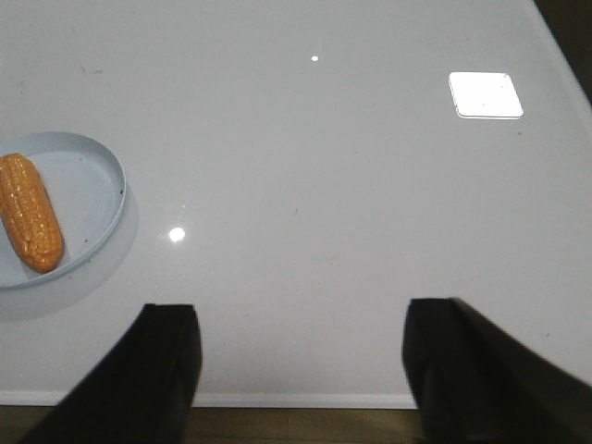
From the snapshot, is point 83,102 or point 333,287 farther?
point 83,102

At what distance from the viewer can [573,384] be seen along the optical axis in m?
0.075

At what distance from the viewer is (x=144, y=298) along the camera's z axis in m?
0.405

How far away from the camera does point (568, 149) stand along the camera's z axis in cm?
51.3

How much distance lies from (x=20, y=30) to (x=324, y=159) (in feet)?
1.526

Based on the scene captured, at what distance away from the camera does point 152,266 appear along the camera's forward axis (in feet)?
1.386

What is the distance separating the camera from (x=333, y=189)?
1.564ft

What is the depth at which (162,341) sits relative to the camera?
0.095 metres

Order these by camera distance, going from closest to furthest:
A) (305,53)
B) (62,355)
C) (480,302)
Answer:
(62,355) < (480,302) < (305,53)

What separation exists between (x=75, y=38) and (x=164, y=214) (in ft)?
1.074

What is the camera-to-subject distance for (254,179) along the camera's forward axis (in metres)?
0.482

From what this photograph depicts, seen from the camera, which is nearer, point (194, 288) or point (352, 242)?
point (194, 288)

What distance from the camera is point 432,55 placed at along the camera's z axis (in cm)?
60.6

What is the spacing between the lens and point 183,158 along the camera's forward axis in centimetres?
49.7

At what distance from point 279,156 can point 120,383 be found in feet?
1.404

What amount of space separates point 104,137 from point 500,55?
50.9cm

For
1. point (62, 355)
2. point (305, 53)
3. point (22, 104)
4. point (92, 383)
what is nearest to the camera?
point (92, 383)

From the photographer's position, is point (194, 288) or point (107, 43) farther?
point (107, 43)

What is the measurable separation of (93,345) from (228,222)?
0.159 metres

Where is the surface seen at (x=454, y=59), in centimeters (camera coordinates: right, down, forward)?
(21.2, -19.9, 60.2)

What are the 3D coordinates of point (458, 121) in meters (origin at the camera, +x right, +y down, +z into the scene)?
(0.193, -0.105, 0.535)

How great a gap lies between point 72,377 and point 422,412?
1.141 feet

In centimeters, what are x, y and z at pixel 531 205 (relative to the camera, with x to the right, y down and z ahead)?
(24.3, -0.6, 46.8)
